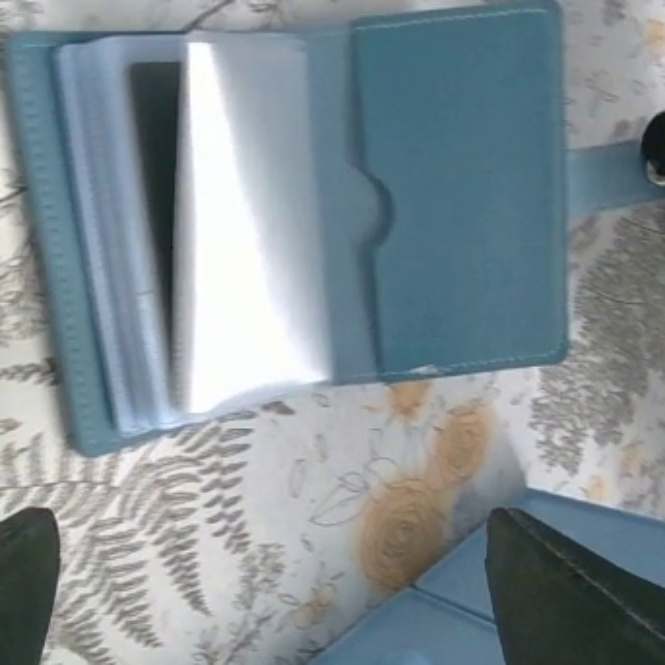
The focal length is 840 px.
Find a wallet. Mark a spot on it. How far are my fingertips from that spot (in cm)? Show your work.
Where the fingertips would meet: pixel (274, 515), depth ≈ 14.9 cm
Wallet: pixel (309, 189), depth ≈ 23.0 cm
Forward = object depth - fingertip depth = 23.0 - 14.9 = 8.1 cm
Right of the fingertips ≈ 0.8 cm
Down from the fingertips ≈ -8.0 cm
Total distance = √(forward² + right² + down²) = √(8.1² + 0.8² + (-8.0)²) = 11.4 cm
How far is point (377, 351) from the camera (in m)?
0.254
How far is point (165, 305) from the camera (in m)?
0.213
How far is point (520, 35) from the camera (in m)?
0.223
